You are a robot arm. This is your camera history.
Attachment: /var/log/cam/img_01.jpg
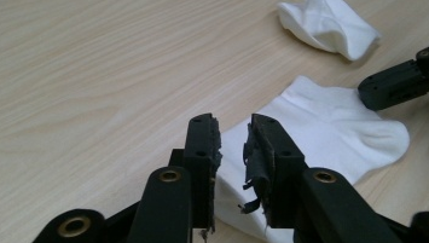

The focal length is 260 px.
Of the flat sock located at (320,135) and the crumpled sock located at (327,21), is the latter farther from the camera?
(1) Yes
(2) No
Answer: 1
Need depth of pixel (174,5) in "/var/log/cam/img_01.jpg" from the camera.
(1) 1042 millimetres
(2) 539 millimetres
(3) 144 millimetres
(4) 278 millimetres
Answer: 4
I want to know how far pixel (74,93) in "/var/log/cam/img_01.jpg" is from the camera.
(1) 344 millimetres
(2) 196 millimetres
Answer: 2
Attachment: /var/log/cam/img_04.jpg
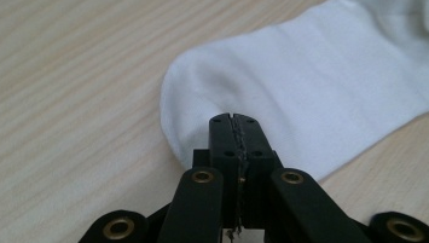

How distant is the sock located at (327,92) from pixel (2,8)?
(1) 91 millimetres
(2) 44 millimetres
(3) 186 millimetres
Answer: 3
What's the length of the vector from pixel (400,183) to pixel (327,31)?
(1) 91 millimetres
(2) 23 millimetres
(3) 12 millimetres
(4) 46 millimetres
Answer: 1
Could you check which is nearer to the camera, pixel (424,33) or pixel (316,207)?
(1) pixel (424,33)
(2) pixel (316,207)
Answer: 2
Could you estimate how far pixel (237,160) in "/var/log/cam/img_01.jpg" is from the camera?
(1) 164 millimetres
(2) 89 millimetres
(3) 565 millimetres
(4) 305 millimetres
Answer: 1
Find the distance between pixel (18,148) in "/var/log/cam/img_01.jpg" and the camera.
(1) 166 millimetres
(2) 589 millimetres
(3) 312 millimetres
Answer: 1
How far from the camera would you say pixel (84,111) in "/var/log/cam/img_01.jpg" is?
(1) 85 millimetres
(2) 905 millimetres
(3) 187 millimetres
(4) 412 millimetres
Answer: 3
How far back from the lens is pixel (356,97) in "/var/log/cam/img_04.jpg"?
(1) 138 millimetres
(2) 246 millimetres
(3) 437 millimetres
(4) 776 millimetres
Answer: 1
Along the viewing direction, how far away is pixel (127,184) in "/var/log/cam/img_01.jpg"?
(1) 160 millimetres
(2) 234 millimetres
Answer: 1
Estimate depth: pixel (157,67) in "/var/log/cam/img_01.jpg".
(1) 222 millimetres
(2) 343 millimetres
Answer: 1
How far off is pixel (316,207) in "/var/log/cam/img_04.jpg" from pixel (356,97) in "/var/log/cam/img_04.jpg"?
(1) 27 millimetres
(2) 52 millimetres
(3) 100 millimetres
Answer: 3
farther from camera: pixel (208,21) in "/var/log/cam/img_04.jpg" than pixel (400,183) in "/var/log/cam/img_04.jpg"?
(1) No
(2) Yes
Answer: 2
